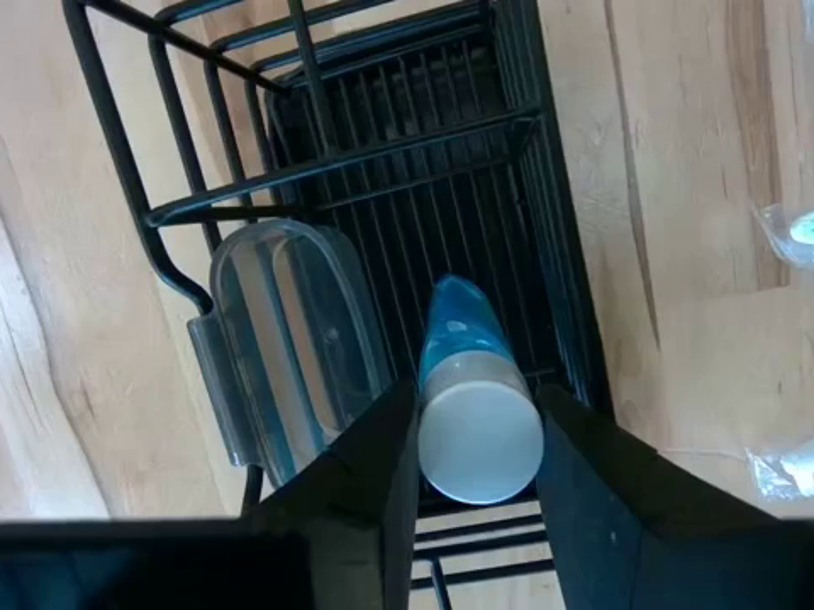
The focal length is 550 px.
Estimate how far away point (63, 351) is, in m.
0.26
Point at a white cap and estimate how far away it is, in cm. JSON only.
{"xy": [480, 426], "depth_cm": 9.0}
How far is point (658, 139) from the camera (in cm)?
20.8
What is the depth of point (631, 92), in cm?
20.7
